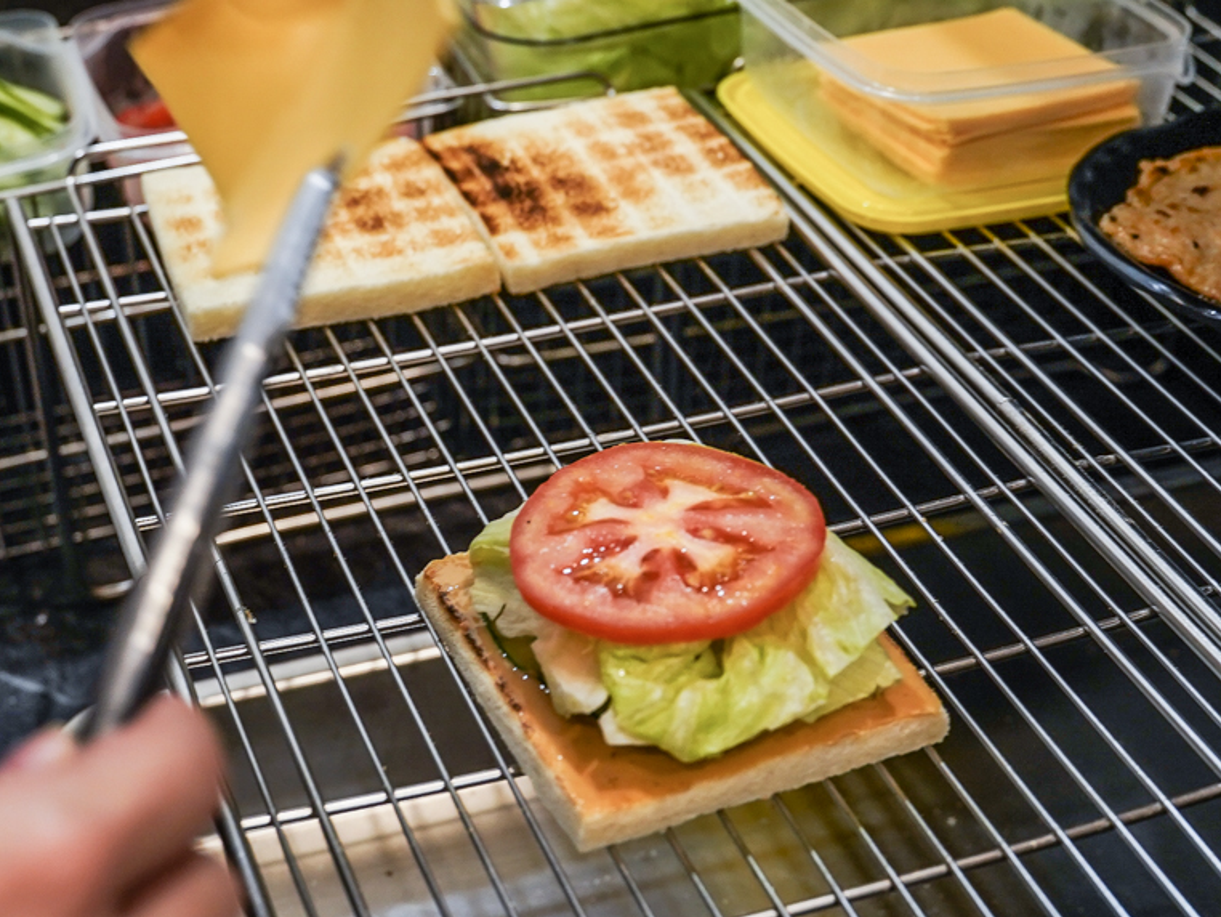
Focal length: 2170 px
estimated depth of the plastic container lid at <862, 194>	778 millimetres
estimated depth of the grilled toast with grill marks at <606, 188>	787 millimetres
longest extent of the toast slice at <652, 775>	120 millimetres
